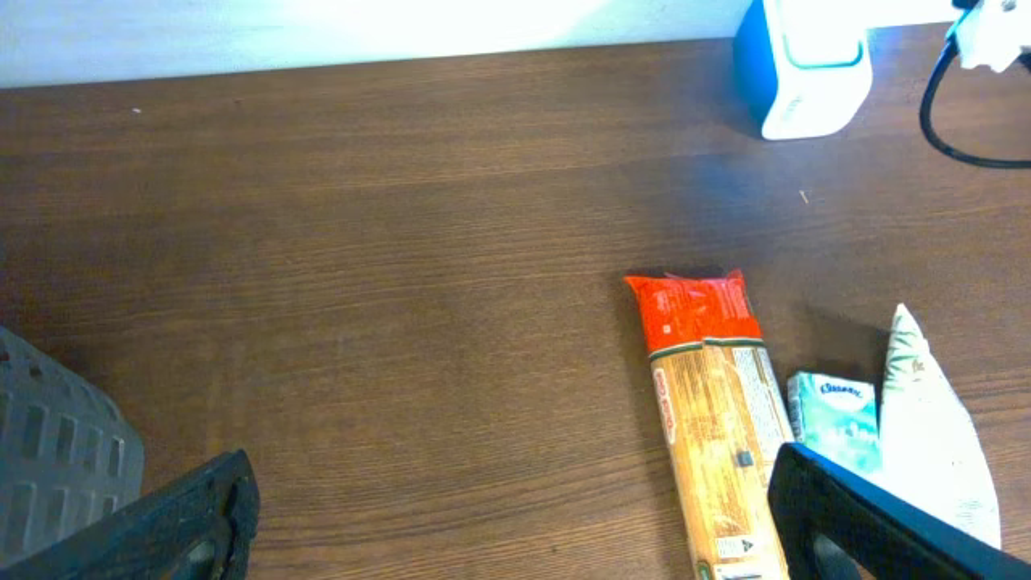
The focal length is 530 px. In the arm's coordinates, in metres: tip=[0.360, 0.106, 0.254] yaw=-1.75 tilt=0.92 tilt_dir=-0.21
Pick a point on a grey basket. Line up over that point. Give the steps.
Grey basket: pixel (70, 442)
Going straight down, the gripper lands at: (494, 528)
Offset right in the picture: about -0.208 m
Offset up in the picture: about 0.031 m
Picture right, in the arm's axes = (cos(yaw), sin(yaw)) = (cos(-1.75), sin(-1.75)) = (-0.178, -0.984)
Picture up, in the arm's axes = (-sin(yaw), cos(yaw)) = (0.984, -0.178)
Move = offset right * picture right + offset up * picture up = -0.208 * (-0.178, -0.984) + 0.031 * (0.984, -0.178) = (0.068, 0.199) m
New position = tip + move = (0.360, 0.106) + (0.068, 0.199) = (0.428, 0.305) m
Length of the move = sqrt(0.068^2 + 0.199^2) = 0.210 m
Lined up to begin with (within 0.02 m)? 0.210 >= 0.02, so no
